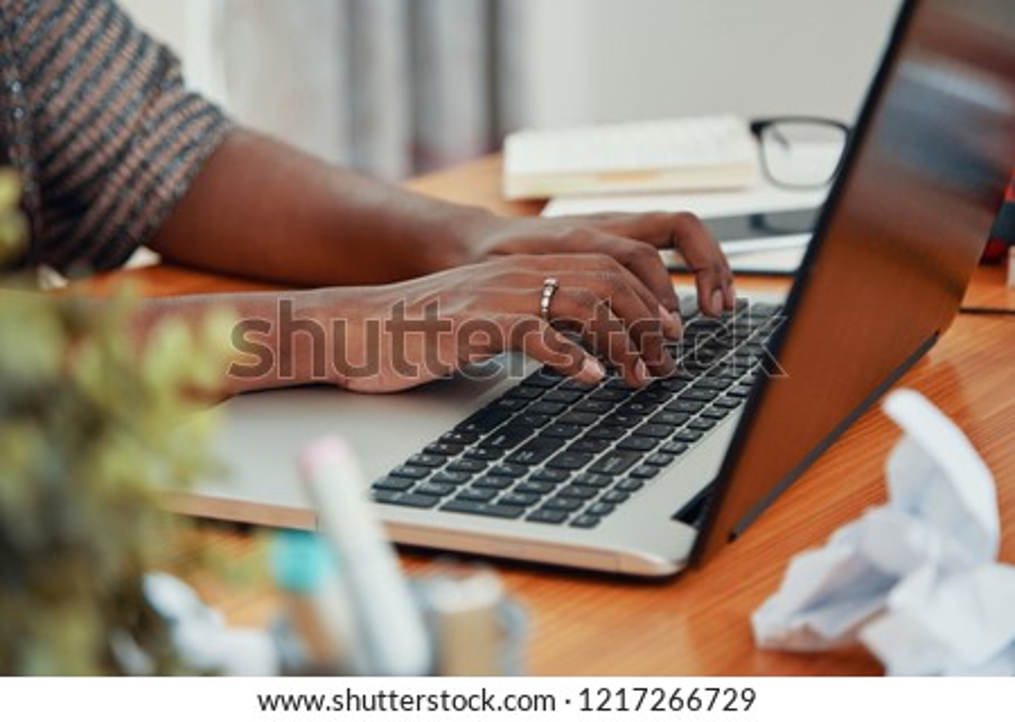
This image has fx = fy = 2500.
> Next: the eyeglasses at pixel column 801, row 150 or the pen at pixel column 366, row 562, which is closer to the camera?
the pen
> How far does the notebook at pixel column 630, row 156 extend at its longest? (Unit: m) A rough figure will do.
0.2 metres
